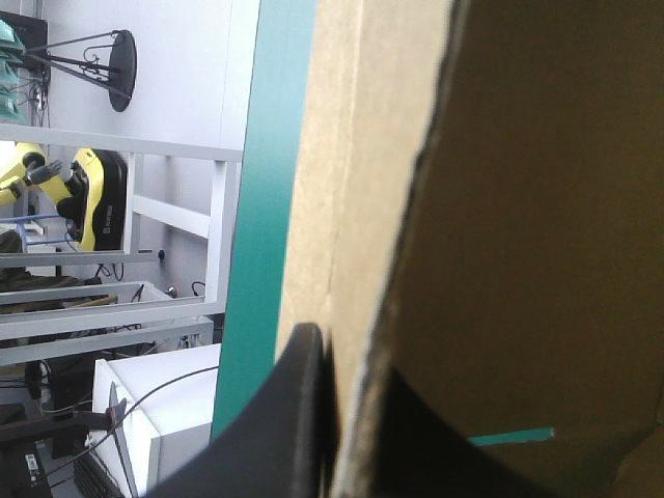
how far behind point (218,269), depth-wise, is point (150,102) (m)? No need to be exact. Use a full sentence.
Depth-wise, point (150,102) exceeds point (218,269) by 0.6 m.
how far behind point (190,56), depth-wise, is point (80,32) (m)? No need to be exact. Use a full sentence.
Depth-wise, point (80,32) exceeds point (190,56) by 1.0 m.
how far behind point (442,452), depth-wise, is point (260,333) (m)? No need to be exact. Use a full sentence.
Depth-wise, point (260,333) exceeds point (442,452) by 0.4 m.
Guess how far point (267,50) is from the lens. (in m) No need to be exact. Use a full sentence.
From the viewpoint of this photo, point (267,50) is 0.4 m away.
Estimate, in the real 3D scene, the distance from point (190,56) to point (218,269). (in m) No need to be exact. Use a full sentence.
A string stretched from point (190,56) to point (218,269) would measure 0.9 m.
